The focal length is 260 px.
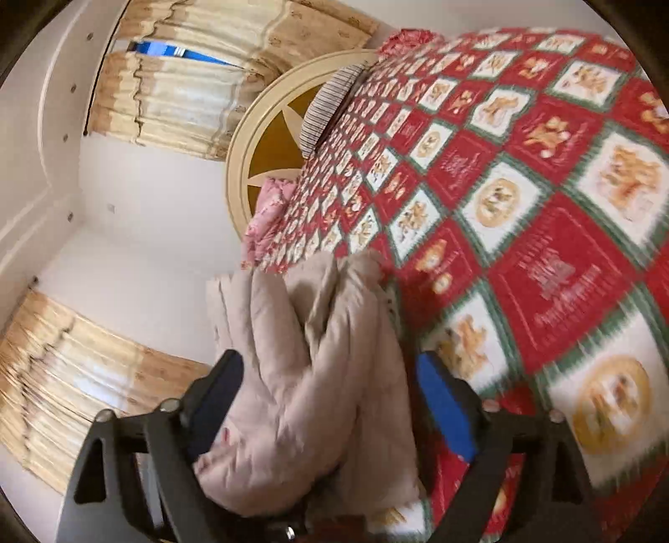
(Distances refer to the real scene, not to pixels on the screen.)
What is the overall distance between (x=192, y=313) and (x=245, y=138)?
4.783ft

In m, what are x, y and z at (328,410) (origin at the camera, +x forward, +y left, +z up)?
(0.145, -0.002, -0.078)

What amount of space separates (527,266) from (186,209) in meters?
2.22

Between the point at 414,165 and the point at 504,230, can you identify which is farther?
the point at 414,165

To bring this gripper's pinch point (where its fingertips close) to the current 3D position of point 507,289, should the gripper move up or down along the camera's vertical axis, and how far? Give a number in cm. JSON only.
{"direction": "up", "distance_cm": 3.4}

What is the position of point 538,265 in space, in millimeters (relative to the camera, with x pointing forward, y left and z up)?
(130, -145, 13)

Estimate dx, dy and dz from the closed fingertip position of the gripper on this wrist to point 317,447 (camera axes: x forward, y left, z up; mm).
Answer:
(8, 7, -65)

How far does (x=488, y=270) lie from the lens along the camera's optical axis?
0.564ft

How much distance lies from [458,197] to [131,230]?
263.9cm

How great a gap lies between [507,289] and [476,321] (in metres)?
0.03

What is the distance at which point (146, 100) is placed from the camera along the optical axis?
113.5 cm

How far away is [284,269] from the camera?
836mm

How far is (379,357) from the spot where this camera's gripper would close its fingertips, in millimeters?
63

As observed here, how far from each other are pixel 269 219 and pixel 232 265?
997 mm

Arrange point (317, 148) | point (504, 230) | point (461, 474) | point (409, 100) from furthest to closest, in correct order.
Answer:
1. point (317, 148)
2. point (409, 100)
3. point (504, 230)
4. point (461, 474)

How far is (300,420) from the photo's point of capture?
0.451 feet

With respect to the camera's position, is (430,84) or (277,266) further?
(277,266)

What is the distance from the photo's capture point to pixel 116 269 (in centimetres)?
176.0

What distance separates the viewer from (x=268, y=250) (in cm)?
137.2

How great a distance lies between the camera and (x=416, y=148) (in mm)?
338

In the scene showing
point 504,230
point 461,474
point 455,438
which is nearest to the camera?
point 455,438

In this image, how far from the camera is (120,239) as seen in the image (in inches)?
76.06

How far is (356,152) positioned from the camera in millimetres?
610

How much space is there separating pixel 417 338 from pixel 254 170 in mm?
1728

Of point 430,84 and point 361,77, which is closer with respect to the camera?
point 430,84

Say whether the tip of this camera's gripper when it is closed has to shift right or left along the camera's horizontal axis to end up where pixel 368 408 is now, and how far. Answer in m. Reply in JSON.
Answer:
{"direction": "right", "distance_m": 0.028}

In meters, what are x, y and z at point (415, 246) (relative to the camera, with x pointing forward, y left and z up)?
(0.272, -0.100, 0.044)
